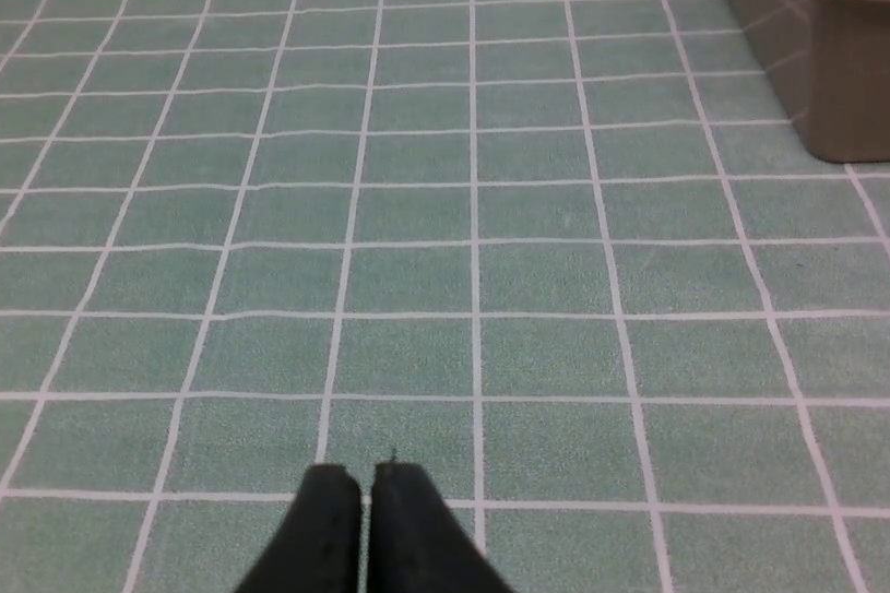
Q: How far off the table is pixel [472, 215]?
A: 0.0 centimeters
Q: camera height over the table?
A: 23.3 centimeters
